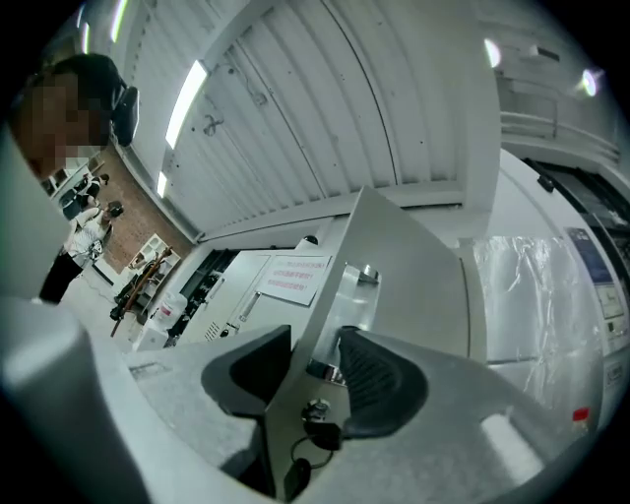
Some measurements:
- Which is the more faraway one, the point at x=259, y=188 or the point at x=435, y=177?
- The farther one is the point at x=259, y=188.
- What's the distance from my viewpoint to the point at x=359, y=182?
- Around 128 cm.
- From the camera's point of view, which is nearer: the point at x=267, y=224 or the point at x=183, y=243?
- That's the point at x=267, y=224.
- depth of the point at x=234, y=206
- 230 cm from the camera.
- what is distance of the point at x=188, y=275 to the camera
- About 310 cm.
